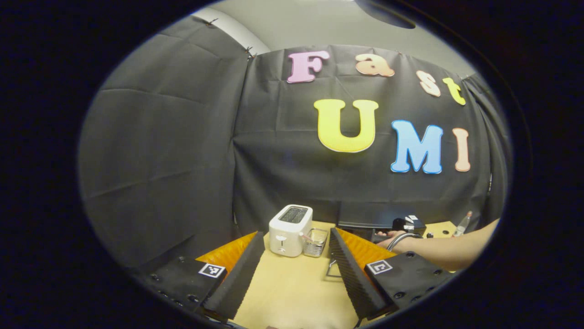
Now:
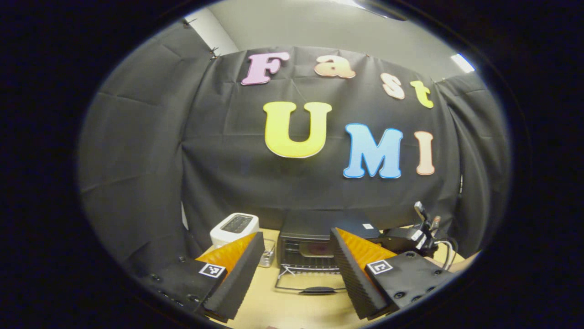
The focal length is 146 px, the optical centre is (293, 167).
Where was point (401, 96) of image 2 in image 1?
[438, 93]
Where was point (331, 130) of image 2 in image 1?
[379, 127]
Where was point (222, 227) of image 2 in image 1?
[280, 218]
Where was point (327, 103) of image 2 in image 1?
[374, 101]
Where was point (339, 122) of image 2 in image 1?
[385, 118]
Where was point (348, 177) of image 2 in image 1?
[395, 171]
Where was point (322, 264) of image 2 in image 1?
hidden
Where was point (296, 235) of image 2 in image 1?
[352, 224]
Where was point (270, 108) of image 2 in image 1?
[320, 105]
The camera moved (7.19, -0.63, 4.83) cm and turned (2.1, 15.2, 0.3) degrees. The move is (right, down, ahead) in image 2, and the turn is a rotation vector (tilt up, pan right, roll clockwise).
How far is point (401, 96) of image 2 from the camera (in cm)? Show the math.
Match in image 1: (438, 93)
Lens distortion: too large to triangulate
Estimated depth ≈ 64.4 cm
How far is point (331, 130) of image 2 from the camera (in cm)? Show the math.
Match in image 1: (379, 127)
Lens distortion: too large to triangulate
Estimated depth ≈ 70.0 cm
